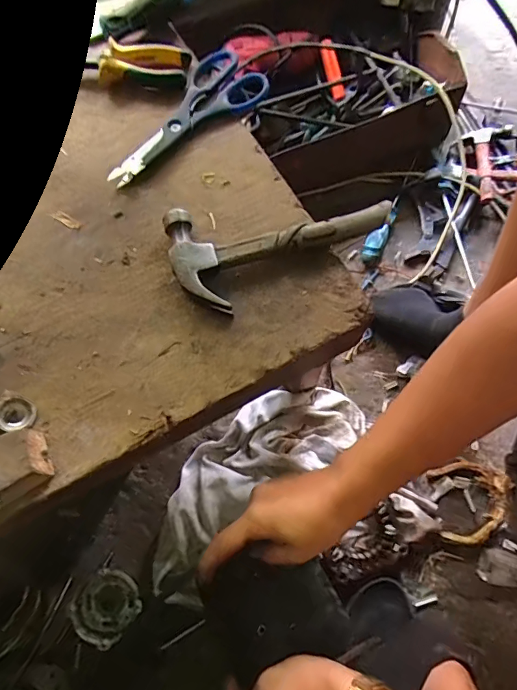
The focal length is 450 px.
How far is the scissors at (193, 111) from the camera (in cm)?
47.6
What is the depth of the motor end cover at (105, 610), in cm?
59.4
